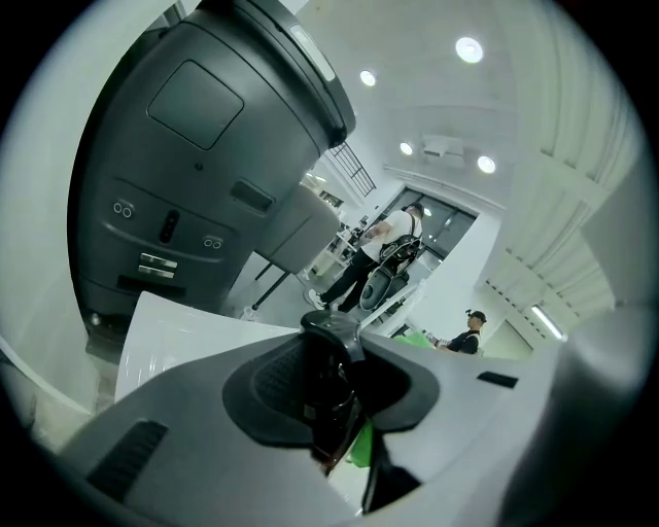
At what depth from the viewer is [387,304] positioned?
375mm

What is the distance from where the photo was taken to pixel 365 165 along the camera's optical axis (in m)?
5.32

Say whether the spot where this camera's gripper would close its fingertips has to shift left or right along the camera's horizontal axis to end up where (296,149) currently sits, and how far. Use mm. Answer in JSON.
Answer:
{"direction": "left", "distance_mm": 84}

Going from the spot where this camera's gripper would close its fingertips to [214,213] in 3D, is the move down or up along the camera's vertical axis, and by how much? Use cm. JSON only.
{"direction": "up", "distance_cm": 16.0}

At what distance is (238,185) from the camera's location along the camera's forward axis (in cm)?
30.7

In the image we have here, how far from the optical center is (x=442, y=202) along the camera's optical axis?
446.0cm

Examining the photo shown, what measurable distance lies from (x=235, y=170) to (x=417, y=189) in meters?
6.45

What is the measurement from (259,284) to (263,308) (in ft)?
0.79

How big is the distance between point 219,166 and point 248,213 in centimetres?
14.1

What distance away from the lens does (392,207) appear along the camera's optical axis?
568.6 centimetres

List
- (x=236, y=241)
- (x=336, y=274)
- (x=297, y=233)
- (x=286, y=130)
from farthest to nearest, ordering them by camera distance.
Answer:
(x=336, y=274) > (x=297, y=233) > (x=236, y=241) > (x=286, y=130)

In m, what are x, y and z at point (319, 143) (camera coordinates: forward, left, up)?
(0.360, 0.019, 0.310)

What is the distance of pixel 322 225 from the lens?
0.71 meters

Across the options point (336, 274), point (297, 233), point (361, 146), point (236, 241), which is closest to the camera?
point (236, 241)

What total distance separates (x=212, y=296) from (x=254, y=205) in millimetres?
368

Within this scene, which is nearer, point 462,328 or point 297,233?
point 297,233

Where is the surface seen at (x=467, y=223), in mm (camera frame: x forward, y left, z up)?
(3739, -4336, 1074)

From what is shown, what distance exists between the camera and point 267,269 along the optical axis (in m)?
1.22

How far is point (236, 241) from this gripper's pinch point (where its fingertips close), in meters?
0.41

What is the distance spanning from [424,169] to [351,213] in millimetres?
3307

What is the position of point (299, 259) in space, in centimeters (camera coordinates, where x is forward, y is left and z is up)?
(82.1, 14.9, -0.6)

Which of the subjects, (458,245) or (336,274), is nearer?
(336,274)

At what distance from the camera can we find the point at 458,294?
3.34 m

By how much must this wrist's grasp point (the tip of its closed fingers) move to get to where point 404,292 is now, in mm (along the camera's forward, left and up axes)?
(228, -173, -27)

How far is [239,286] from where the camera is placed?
1.07 meters

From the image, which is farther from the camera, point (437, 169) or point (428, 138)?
point (437, 169)

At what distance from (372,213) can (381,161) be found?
2229 millimetres
